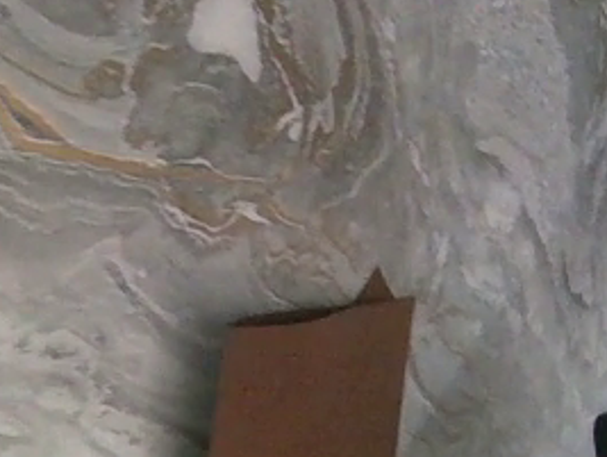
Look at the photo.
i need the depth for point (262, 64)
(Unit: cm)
18.9 cm

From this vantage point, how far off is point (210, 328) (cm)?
18.2 cm

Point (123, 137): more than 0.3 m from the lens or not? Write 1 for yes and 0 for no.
0

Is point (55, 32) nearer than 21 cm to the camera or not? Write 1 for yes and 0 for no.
1

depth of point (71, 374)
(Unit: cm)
15.4 cm

